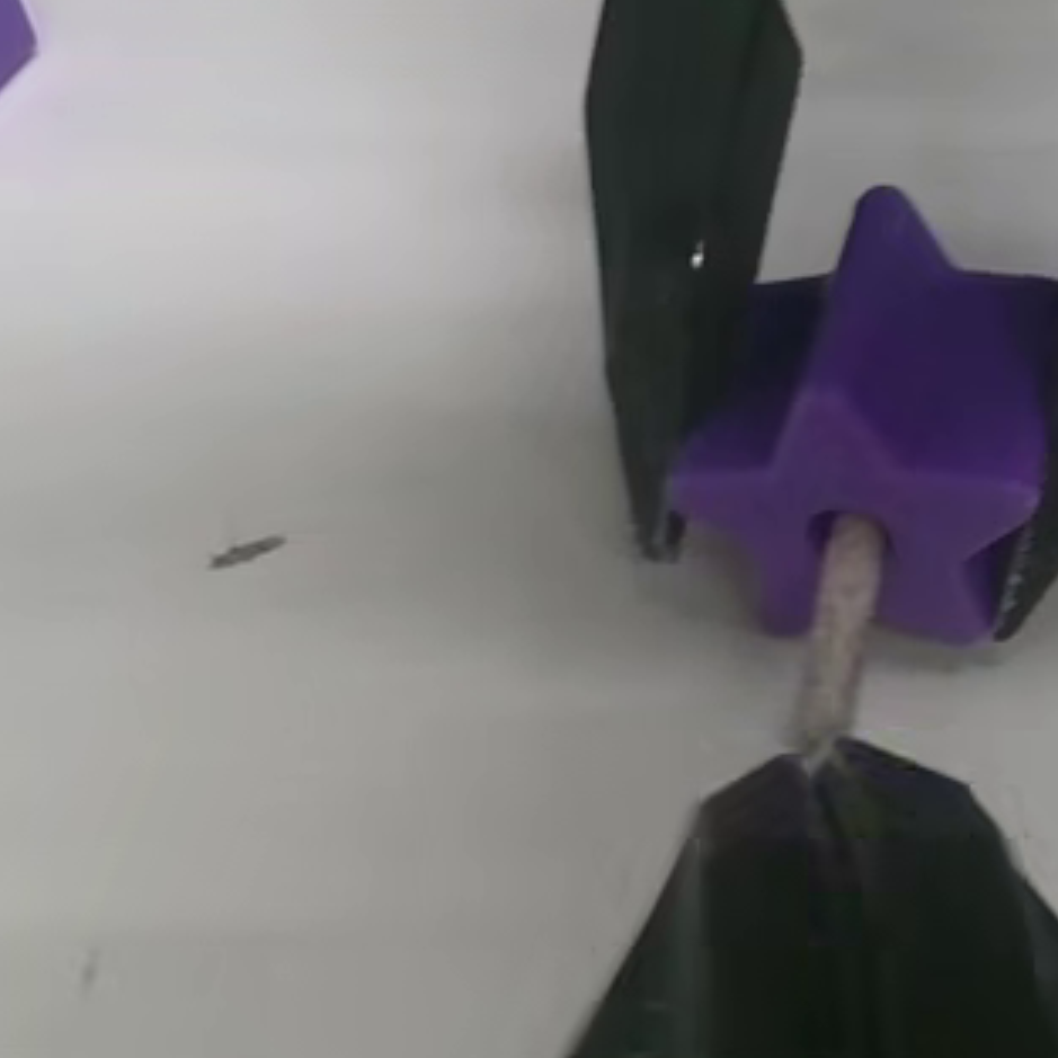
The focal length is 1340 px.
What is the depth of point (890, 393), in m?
0.107
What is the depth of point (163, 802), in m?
0.121
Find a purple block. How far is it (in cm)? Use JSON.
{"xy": [873, 441], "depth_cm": 10.5}
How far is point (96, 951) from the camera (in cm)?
11.2
